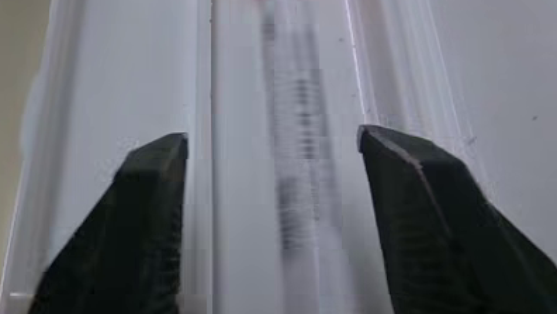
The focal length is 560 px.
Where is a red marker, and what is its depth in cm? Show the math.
Pixel: (303, 135)
Opposite edges: (270, 137), (328, 132)
Size in pixels = sqrt((328 - 270)^2 + (137 - 132)^2) = 58 px
Actual size: about 1.4 cm
Depth = focal length * actual size / size in pixels = 560 * 1.4 / 58 = 13.5 cm
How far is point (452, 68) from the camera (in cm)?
14.5
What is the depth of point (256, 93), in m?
0.146
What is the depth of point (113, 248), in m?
0.067
